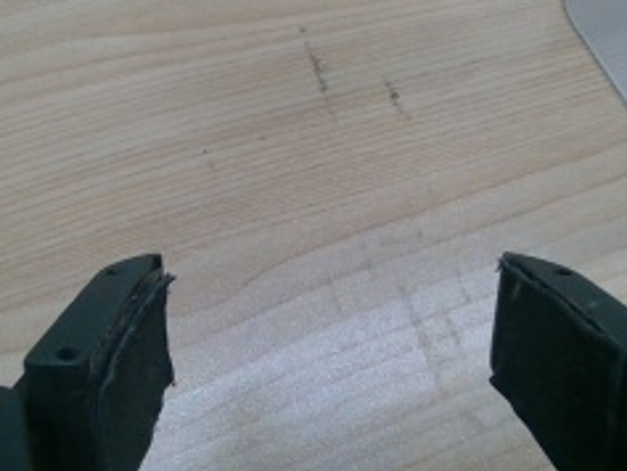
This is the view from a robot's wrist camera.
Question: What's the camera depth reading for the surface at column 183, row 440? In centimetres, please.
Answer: About 14.8 cm.

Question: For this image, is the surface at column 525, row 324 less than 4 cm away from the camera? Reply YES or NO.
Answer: NO.

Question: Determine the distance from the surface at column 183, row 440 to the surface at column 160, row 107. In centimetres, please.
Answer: About 10.9 cm.

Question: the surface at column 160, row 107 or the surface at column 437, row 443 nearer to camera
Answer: The surface at column 437, row 443.

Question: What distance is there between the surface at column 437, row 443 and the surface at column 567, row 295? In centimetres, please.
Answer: About 7.4 cm.

